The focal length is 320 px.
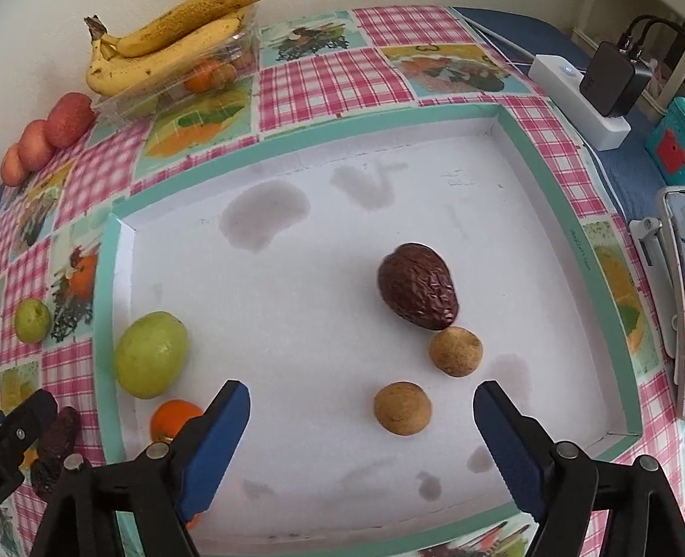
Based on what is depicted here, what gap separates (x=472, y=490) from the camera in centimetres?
12.6

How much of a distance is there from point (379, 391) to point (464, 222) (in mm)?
108

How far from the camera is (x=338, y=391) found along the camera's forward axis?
15.2 centimetres

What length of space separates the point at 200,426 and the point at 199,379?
9.1 centimetres

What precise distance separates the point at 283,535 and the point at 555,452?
0.466 ft

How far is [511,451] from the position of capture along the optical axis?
71mm

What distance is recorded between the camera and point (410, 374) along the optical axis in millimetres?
151

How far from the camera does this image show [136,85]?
0.211m

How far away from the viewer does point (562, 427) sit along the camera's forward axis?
130 millimetres

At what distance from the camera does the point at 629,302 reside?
0.496 feet

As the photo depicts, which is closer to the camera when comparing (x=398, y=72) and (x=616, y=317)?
(x=616, y=317)

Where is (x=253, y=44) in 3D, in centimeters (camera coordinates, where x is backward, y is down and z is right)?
(-23.8, -22.3, -8.7)

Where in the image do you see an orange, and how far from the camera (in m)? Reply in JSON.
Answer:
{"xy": [175, 418], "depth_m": 0.129}

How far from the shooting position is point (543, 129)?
199mm

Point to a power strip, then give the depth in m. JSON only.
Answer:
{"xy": [577, 96], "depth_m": 0.192}

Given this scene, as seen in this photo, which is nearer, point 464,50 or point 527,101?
point 527,101

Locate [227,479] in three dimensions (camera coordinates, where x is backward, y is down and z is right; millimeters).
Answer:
(-140, 106, -64)

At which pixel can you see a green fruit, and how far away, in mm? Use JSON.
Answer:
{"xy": [152, 355], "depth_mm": 136}

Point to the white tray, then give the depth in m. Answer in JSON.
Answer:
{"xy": [500, 192], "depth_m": 0.183}

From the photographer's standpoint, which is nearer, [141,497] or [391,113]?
[141,497]

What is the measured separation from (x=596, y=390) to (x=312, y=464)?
16.4 centimetres
